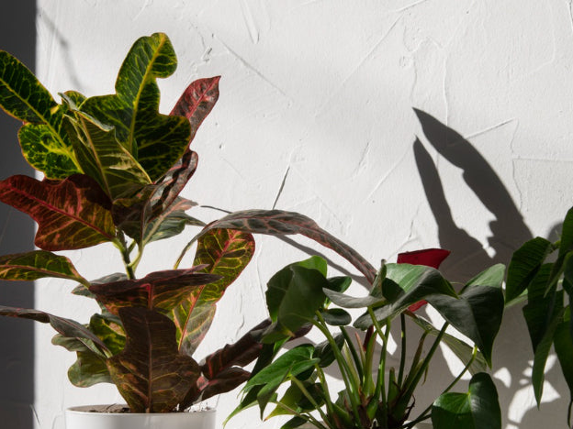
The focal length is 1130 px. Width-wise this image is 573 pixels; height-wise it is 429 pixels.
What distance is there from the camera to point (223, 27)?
1487 millimetres

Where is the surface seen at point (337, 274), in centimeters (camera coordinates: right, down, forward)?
(6, 7, 139)

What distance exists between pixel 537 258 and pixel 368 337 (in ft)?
0.80

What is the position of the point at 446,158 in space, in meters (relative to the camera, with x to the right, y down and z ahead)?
(0.18, -0.06, 1.30)

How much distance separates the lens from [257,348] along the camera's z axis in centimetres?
127

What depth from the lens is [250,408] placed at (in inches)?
55.4

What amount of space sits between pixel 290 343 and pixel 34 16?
0.65 metres

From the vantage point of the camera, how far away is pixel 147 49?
4.24 ft

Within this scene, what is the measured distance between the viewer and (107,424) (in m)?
1.24

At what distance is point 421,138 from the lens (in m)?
1.32

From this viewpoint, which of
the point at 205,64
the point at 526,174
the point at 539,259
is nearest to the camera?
the point at 539,259

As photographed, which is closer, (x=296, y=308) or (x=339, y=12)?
(x=296, y=308)

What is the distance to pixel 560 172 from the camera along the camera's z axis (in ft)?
4.04

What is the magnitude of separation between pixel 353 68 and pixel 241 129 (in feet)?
0.57

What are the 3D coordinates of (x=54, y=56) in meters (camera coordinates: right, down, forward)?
(-0.34, -0.23, 1.65)

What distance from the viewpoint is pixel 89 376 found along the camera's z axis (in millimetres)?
1312

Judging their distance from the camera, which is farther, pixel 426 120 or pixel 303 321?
pixel 426 120

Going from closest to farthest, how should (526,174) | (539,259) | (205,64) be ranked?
(539,259) < (526,174) < (205,64)

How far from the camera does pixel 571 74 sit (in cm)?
124

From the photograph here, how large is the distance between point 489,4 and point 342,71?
0.64 feet

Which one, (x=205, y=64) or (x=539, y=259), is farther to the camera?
(x=205, y=64)

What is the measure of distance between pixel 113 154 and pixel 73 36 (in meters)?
0.44

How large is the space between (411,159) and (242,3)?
323 millimetres
